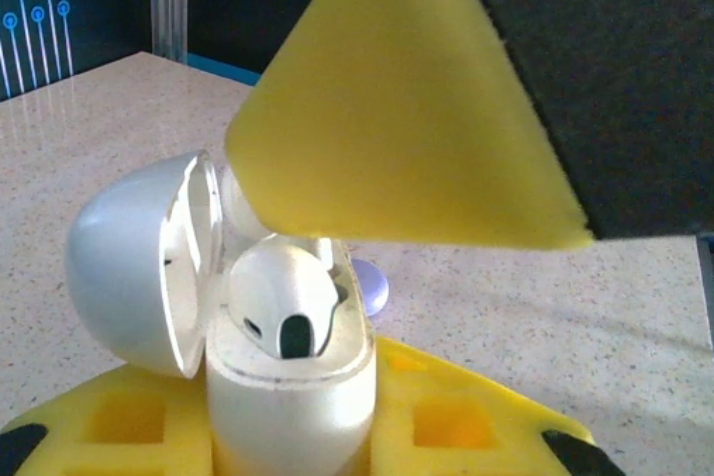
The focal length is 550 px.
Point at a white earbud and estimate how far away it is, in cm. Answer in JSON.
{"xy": [282, 295], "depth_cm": 6.0}
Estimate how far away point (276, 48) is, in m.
0.756
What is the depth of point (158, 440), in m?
0.069
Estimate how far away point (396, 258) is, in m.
0.447
